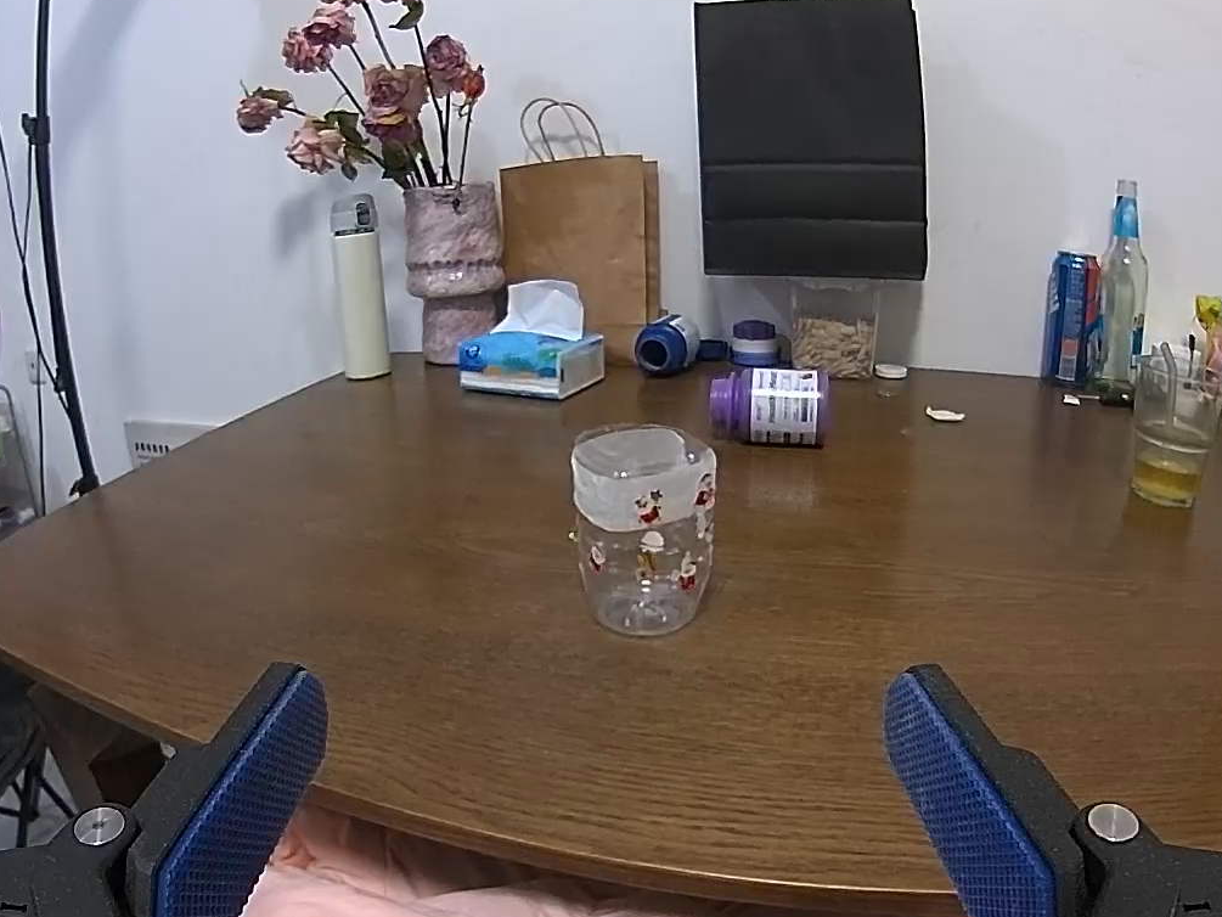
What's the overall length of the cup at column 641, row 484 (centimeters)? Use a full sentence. The span of the cup at column 641, row 484 along its longest direction is 10.9 centimeters.
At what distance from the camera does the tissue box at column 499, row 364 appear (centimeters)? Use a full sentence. From the lens, the tissue box at column 499, row 364 is about 83.4 centimeters away.
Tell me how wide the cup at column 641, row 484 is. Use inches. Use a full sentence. The cup at column 641, row 484 has a width of 2.7 inches.
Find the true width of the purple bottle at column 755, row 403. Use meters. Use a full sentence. Side to side, the width of the purple bottle at column 755, row 403 is about 0.066 meters.
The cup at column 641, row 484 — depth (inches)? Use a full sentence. The cup at column 641, row 484 is at a depth of 13.6 inches.
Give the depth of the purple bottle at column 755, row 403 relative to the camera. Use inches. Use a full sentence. From where the picture was taken, the purple bottle at column 755, row 403 is about 25.0 inches away.
